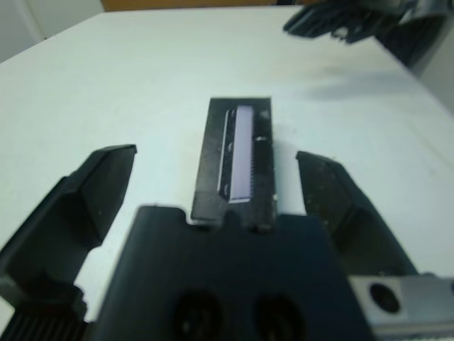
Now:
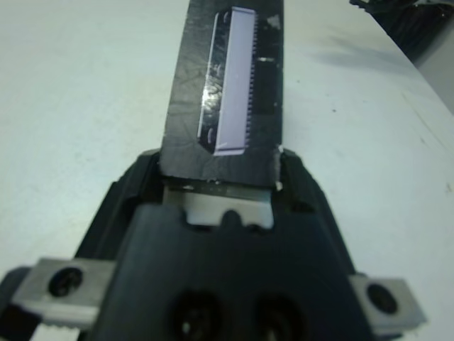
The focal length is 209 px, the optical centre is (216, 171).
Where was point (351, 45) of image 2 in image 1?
[348, 77]
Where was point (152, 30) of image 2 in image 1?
[165, 112]
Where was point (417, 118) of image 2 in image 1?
[426, 147]
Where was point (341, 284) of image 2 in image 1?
on the gripper
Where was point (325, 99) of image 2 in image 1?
[324, 147]
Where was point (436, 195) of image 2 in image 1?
[451, 235]
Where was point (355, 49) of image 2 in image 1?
[352, 81]
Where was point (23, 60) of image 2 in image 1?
[69, 165]
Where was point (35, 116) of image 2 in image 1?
hidden
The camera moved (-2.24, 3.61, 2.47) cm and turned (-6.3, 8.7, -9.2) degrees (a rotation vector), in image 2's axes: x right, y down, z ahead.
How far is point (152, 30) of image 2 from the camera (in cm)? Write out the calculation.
Match in image 1: (165, 112)
Lens distortion: small
Corrected for the turn = (165, 112) rotated by (6.3, -8.7, 9.2) degrees = (140, 72)
Parallax in y = 72 - 30 = 42 px
Pixels from centre = 72 - 171 = -99 px
Depth = (focal length · move down - pixels from centre · move ahead) / parallax = (209 · 3.61 - (-99) · 2.47) / 42 = (754.49 - (-244.53)) / 42 = 999.02 / 42 = 23.8 cm
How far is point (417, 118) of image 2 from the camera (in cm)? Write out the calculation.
Match in image 1: (426, 147)
Lens distortion: too large to triangulate
Depth ≈ 20.4 cm
